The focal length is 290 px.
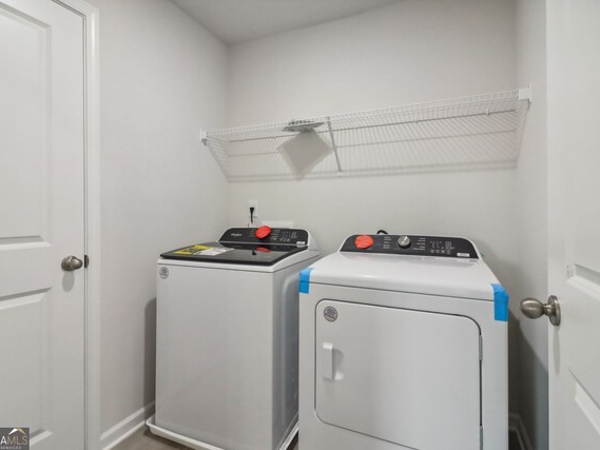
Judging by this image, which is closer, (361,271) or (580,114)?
(580,114)

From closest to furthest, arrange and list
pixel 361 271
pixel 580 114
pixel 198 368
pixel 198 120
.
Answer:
1. pixel 580 114
2. pixel 361 271
3. pixel 198 368
4. pixel 198 120

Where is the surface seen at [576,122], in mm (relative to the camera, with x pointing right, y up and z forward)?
(597, 221, 621)

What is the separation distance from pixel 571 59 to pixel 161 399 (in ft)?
6.94

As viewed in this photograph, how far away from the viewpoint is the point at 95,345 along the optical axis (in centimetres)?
143

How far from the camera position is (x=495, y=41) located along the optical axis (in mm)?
1679

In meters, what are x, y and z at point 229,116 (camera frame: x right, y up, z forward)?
(-0.60, 0.92, 2.42)

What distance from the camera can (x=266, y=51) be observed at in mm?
2276

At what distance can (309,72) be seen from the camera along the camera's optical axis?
7.00 ft

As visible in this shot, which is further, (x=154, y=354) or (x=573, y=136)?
(x=154, y=354)

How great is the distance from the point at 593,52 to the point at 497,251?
1381 millimetres

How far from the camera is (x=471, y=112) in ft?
5.75

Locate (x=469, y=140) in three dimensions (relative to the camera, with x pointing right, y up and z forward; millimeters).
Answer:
(1032, 514, 1746)

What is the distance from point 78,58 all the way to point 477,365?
2113 millimetres

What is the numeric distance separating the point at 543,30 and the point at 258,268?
1557 millimetres

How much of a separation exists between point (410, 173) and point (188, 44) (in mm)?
1775

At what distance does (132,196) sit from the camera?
5.33 feet

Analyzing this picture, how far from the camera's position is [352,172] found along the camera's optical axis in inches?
79.8

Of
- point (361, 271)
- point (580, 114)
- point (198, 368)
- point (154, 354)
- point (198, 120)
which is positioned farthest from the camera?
point (198, 120)

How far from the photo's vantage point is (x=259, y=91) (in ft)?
7.56

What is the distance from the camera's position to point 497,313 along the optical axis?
968 mm

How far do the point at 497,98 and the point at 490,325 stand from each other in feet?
4.07
